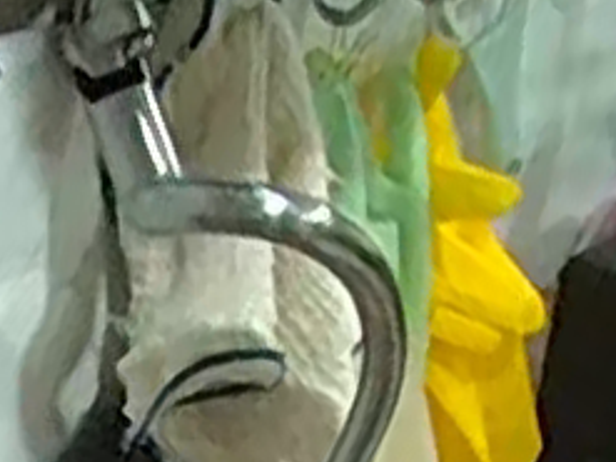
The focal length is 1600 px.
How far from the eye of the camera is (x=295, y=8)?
2.313 feet

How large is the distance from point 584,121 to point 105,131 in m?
0.528

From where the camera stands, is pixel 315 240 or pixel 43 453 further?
pixel 43 453

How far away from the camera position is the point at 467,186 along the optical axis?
793 millimetres

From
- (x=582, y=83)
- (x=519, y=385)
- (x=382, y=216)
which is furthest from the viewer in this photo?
(x=582, y=83)

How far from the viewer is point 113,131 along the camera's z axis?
0.601 meters

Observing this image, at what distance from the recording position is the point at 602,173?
108.9cm

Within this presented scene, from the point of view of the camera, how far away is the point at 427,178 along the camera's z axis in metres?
0.782

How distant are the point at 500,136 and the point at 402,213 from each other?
0.710 feet

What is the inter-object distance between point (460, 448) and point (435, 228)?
140mm

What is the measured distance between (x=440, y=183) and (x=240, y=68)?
17.1 centimetres

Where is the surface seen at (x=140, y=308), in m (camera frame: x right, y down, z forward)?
(-0.069, 0.032, 0.663)

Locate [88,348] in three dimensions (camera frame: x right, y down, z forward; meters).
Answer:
(-0.094, 0.050, 0.679)

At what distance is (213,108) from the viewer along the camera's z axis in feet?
2.166

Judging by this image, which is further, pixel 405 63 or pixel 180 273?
pixel 405 63

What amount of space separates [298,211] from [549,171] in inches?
20.14

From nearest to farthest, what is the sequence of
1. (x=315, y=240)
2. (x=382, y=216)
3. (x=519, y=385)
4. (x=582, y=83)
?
(x=315, y=240) → (x=382, y=216) → (x=519, y=385) → (x=582, y=83)

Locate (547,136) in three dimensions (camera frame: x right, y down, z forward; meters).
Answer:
(0.149, -0.059, 1.018)

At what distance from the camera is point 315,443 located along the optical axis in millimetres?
666

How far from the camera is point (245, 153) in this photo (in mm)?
662

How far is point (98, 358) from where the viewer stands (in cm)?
68.3
